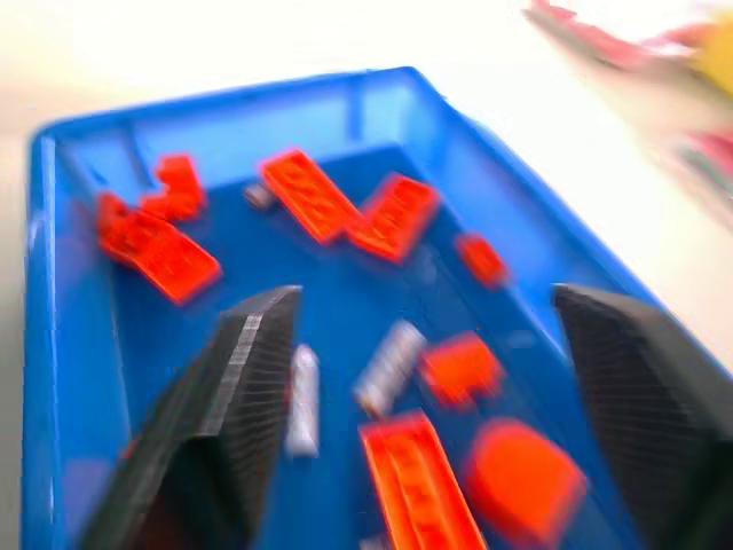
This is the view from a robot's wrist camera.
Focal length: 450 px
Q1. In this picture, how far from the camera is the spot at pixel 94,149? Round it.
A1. It's 23 cm away.

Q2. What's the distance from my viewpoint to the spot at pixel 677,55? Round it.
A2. Depth: 43 cm.

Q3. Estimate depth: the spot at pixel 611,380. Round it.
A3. Somewhere near 8 cm.

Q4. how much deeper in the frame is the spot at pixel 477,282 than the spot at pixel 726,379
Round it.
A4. The spot at pixel 477,282 is farther by 17 cm.

